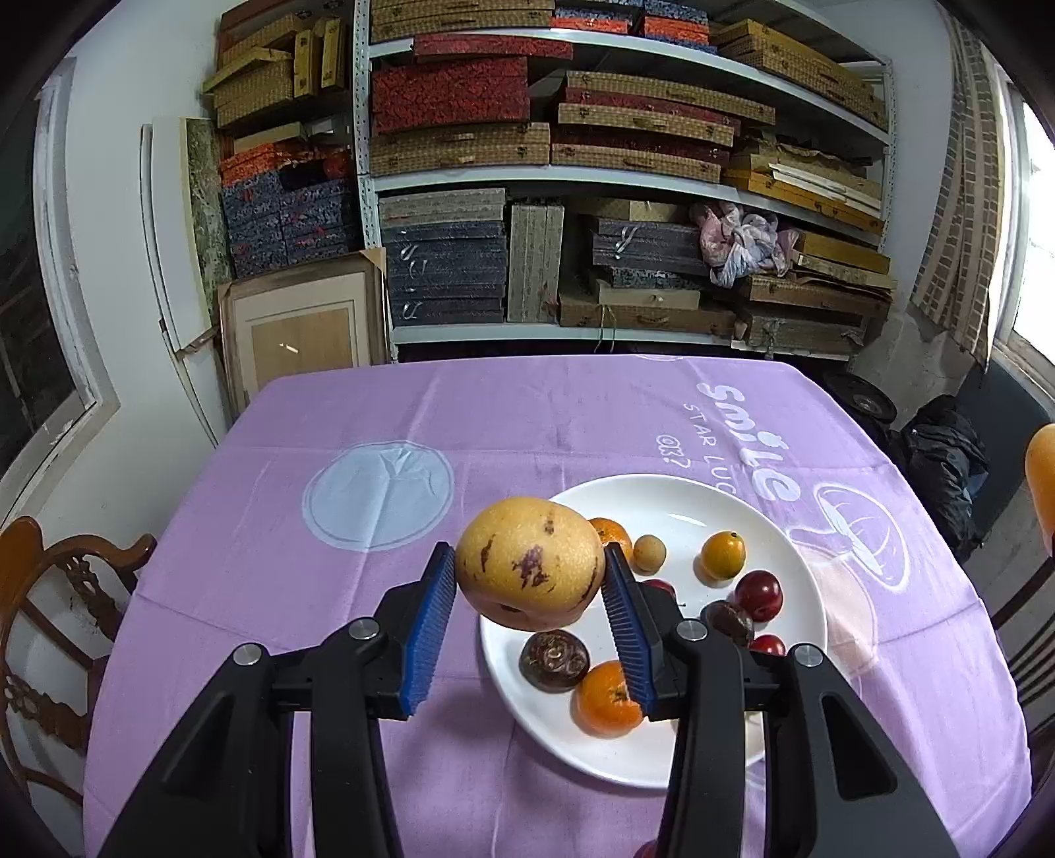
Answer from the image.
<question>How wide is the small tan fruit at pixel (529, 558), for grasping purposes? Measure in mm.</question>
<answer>around 39 mm</answer>
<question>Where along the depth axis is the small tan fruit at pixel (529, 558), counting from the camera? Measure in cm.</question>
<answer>around 9.9 cm</answer>
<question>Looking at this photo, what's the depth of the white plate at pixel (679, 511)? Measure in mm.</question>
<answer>around 339 mm</answer>
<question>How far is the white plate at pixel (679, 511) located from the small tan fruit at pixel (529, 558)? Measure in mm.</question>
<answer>around 276 mm</answer>
